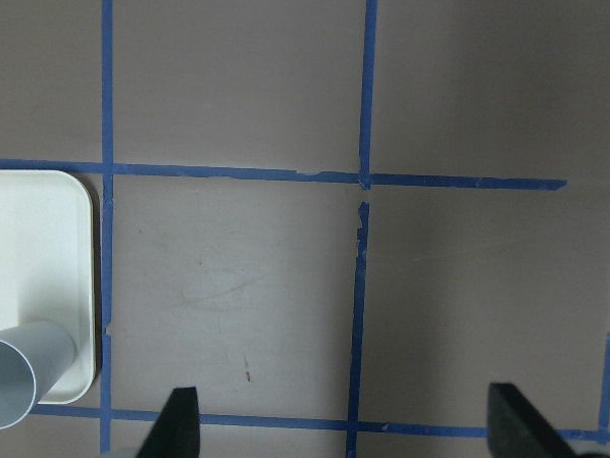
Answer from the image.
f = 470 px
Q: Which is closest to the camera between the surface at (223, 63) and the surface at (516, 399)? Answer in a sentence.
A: When the surface at (223, 63) and the surface at (516, 399) are compared by distance to the camera, the closer is the surface at (516, 399).
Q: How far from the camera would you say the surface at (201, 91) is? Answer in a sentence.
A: The range from the camera to the surface at (201, 91) is 0.433 metres.
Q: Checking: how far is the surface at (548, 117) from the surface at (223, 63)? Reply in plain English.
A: Straight-line distance, the surface at (548, 117) to the surface at (223, 63): 0.299 metres.
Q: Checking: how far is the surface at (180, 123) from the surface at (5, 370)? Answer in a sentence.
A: The vector from the surface at (180, 123) to the surface at (5, 370) has a length of 0.275 metres.
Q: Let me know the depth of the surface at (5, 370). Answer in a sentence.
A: The photo places the surface at (5, 370) at a depth of 0.428 metres.
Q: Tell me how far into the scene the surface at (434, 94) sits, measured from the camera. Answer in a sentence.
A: The camera is separated from the surface at (434, 94) by 0.430 metres.
